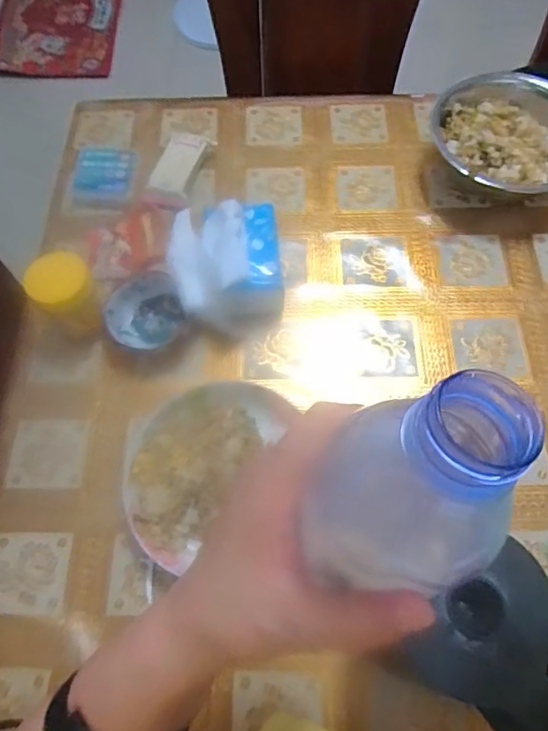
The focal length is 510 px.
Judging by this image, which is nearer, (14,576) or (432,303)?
(14,576)

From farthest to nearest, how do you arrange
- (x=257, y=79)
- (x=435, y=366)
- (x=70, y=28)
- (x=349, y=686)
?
(x=70, y=28), (x=257, y=79), (x=435, y=366), (x=349, y=686)

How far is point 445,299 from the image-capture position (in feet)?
2.052

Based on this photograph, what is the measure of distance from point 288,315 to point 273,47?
654 mm

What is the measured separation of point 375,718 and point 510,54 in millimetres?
2656

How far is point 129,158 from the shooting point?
2.181ft

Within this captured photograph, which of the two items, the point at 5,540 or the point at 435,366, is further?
the point at 435,366

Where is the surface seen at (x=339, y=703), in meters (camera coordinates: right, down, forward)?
(0.059, 0.300, 0.457)

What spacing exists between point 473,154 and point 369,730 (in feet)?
2.160

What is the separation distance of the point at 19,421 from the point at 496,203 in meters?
0.655

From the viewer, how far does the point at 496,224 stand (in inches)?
27.26

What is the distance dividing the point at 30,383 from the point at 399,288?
44.9cm

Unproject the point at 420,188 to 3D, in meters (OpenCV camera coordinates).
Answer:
(0.202, -0.245, 0.710)

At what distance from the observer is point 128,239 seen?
64.8 centimetres

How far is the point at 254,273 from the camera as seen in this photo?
1.839ft

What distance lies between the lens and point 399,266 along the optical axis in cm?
65.0

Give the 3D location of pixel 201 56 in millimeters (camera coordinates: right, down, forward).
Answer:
(-271, -1149, 1913)

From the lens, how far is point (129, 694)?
0.747 ft

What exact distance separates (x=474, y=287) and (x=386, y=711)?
1.544 ft

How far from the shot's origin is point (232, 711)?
45.6cm

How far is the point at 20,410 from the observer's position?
56.9 centimetres

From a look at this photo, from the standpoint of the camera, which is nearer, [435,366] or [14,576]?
[14,576]

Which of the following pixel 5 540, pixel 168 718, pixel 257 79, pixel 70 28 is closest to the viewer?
pixel 168 718
